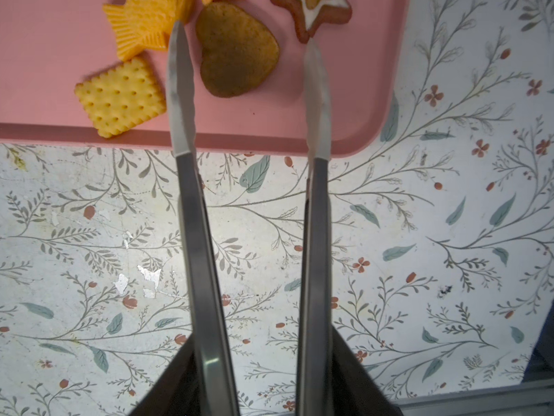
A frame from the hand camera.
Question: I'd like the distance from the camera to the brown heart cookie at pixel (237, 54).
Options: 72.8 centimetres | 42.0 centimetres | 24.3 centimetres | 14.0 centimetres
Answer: 14.0 centimetres

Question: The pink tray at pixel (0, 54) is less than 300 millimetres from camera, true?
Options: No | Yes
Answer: Yes

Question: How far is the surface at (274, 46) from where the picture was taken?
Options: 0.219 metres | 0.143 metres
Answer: 0.143 metres

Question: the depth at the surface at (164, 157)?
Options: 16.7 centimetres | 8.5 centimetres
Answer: 16.7 centimetres

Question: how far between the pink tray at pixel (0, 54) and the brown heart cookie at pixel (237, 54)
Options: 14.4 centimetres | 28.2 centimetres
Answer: 14.4 centimetres

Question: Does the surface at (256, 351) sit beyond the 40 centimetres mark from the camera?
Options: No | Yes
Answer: No

